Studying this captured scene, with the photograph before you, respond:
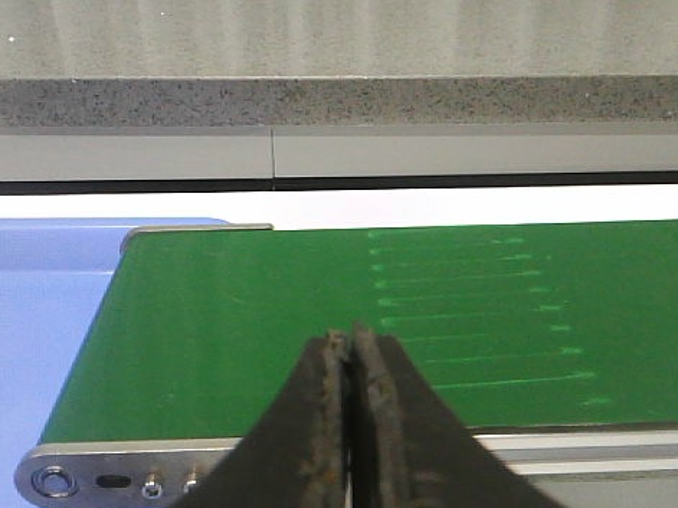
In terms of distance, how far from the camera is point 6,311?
1.385 ft

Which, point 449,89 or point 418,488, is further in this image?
point 449,89

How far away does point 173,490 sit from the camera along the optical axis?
0.245 metres

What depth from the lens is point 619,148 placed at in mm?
567

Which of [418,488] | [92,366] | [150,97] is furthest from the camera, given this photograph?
[150,97]

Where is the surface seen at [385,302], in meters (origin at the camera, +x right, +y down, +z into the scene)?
(0.021, 0.022, 0.319)

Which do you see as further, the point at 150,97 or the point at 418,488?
the point at 150,97

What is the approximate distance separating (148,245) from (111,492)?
0.142 m

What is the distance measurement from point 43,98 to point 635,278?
0.421 m

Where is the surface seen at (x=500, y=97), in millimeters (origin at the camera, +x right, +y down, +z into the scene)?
(124, -120, 536)

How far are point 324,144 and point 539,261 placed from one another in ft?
0.819

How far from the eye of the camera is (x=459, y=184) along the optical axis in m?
0.574

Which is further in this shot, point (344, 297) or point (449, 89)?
point (449, 89)

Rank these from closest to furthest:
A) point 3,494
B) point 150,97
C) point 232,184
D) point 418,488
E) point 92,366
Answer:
point 418,488
point 92,366
point 3,494
point 150,97
point 232,184

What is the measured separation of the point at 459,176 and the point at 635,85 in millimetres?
148

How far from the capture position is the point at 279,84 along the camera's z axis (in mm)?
519

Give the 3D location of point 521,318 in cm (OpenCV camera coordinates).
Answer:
(7.9, 2.8, 30.8)

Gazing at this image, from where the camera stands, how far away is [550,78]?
0.527m

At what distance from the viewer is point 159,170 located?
559 millimetres

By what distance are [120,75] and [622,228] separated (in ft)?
1.189

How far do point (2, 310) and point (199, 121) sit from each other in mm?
196

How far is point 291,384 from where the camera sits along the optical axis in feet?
0.335

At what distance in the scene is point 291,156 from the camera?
1.826 feet
